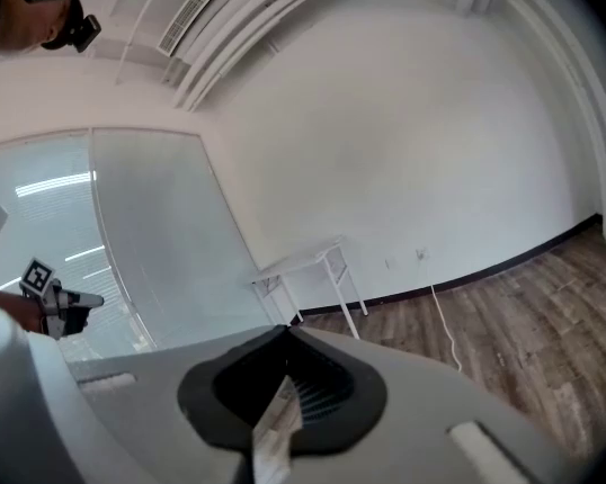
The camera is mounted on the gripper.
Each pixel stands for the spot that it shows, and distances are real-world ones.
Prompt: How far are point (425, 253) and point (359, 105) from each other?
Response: roughly 1.063 m

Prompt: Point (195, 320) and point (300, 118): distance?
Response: roughly 1.652 m

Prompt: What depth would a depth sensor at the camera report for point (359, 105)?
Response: roughly 0.940 m

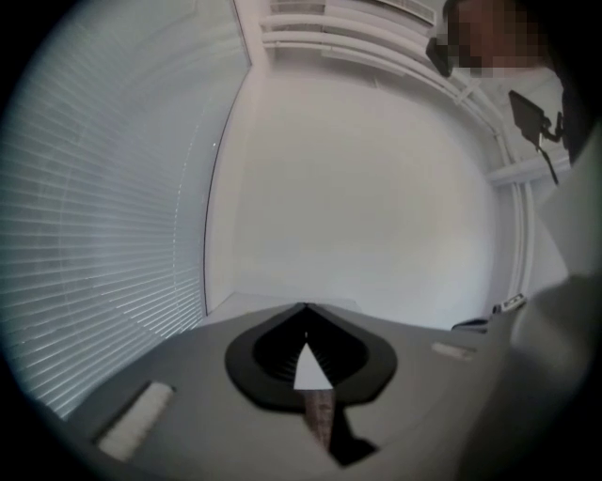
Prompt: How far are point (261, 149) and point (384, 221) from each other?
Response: roughly 0.862 m

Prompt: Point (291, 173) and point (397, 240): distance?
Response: roughly 0.753 m

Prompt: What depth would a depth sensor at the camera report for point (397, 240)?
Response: roughly 0.766 m

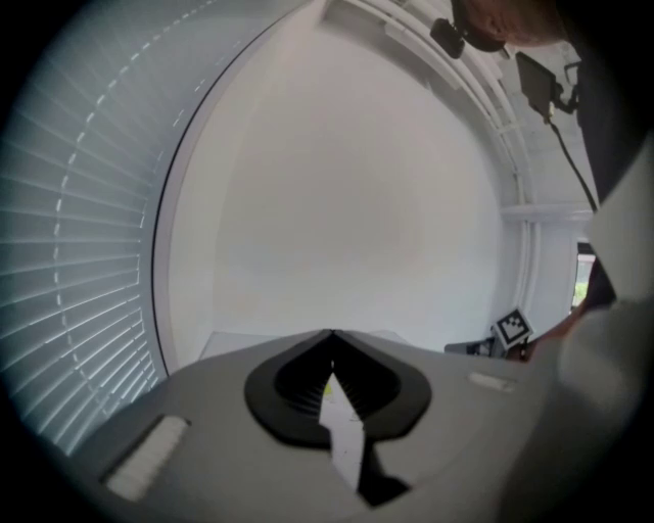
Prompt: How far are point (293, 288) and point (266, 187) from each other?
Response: roughly 0.344 m

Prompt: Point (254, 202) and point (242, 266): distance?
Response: roughly 0.205 m

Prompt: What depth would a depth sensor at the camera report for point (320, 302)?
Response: roughly 0.543 m

